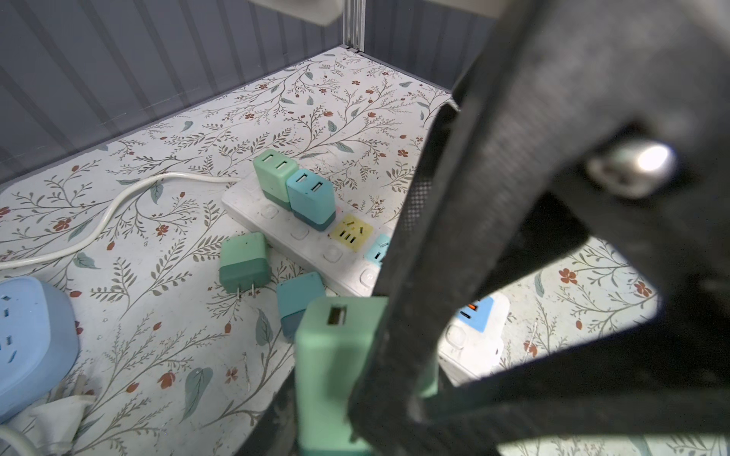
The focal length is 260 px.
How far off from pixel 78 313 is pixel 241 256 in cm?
14.9

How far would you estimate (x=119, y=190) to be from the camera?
0.32m

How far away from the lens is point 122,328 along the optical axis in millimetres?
225

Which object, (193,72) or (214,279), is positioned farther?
(193,72)

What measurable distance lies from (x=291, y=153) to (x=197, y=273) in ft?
0.63

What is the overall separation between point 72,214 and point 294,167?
271 mm

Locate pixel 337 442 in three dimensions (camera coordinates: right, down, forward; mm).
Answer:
(-8, 56, 71)

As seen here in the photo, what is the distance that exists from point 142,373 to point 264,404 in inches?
4.05

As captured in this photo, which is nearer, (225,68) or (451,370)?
(451,370)

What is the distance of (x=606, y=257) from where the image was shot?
29.6 centimetres

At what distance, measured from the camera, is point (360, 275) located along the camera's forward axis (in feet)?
0.77

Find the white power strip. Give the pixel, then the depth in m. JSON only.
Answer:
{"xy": [300, 237], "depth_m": 0.254}

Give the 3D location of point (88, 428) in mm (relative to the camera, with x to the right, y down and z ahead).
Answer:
(-200, 136, 185)

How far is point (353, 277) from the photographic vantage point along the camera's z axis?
0.23m

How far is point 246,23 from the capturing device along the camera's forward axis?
466 mm

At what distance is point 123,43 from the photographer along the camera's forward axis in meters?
0.36

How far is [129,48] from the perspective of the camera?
36.5cm

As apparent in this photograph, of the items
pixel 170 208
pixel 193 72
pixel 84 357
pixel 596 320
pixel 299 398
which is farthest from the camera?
pixel 193 72
